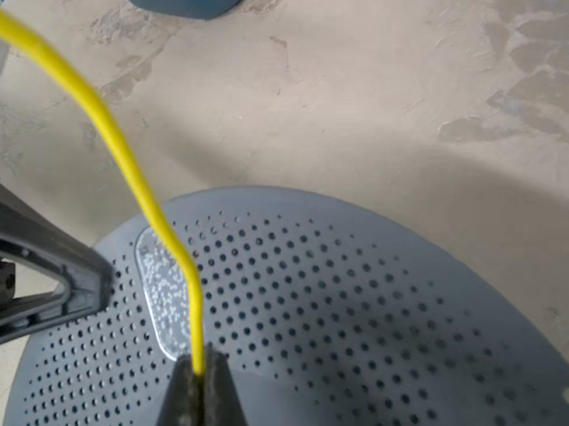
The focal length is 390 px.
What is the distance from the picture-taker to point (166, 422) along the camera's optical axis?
7.4 cm

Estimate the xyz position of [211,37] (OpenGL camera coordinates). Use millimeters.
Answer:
(-59, 133, -300)

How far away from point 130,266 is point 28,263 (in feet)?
0.144

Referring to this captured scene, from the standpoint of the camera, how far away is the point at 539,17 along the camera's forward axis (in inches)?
9.05

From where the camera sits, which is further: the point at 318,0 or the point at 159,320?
the point at 318,0

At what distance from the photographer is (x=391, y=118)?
23.7cm

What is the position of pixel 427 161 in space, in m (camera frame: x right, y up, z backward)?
(0.071, 0.027, -0.225)

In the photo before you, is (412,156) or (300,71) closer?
(412,156)

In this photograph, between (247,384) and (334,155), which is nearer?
(247,384)

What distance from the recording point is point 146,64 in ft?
1.032

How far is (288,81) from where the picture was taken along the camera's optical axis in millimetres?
265

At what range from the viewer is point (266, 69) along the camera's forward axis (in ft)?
0.899

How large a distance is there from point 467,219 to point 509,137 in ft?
0.144

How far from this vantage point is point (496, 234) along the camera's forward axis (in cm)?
20.8

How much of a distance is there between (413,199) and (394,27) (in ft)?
0.346

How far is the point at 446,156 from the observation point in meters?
0.223

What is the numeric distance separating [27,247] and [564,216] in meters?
0.223
